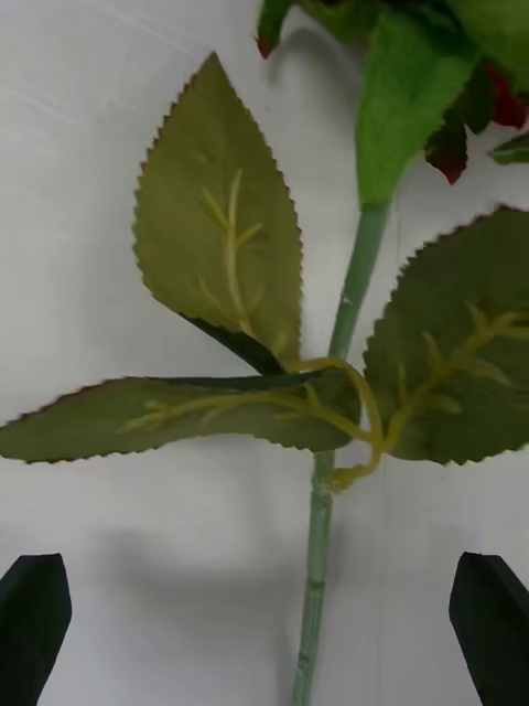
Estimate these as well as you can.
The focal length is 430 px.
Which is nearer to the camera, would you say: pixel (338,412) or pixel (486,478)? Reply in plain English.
Pixel (338,412) sits closer.
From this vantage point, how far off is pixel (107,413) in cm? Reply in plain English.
I'd say 6.5 cm.
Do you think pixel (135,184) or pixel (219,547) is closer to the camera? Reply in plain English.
Should be pixel (135,184).
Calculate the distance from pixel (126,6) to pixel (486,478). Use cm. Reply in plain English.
Straight line: 15.2 cm.
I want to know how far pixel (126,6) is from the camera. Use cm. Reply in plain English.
About 9.5 cm from the camera.
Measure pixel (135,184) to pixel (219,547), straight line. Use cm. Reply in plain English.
~10.4 cm
